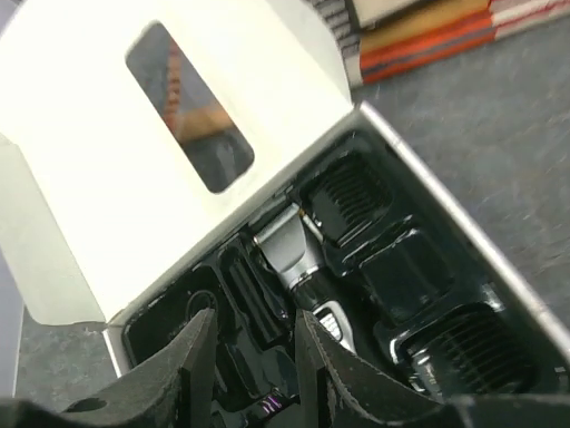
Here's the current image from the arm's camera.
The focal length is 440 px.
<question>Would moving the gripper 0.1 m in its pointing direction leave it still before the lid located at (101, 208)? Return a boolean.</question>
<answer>True</answer>
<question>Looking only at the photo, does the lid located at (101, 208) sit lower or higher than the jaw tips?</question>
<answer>Higher.</answer>
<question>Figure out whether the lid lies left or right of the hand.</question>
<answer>Left.</answer>
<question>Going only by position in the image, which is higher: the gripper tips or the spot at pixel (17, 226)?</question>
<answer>The spot at pixel (17, 226).</answer>
